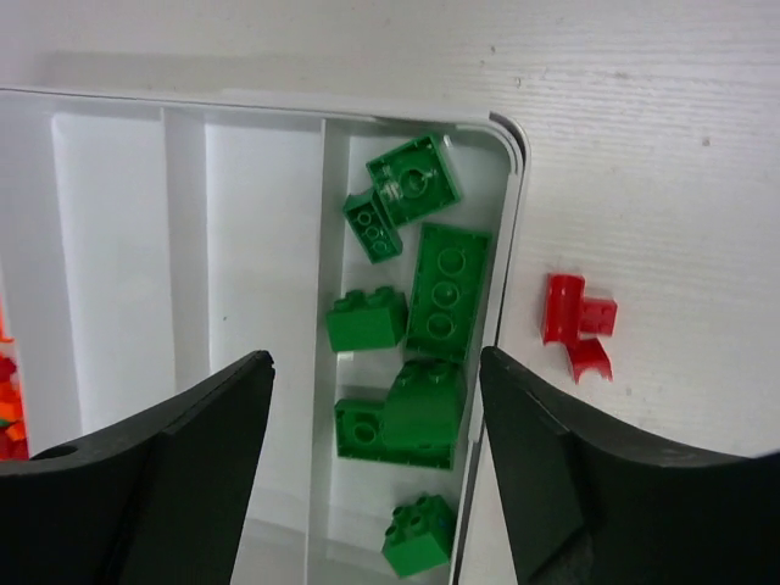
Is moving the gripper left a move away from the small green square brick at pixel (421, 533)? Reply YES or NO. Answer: YES
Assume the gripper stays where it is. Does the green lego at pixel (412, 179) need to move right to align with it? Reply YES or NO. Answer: NO
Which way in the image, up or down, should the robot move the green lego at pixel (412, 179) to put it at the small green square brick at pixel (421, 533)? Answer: down
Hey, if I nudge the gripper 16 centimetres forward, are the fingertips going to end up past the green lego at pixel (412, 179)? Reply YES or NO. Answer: YES
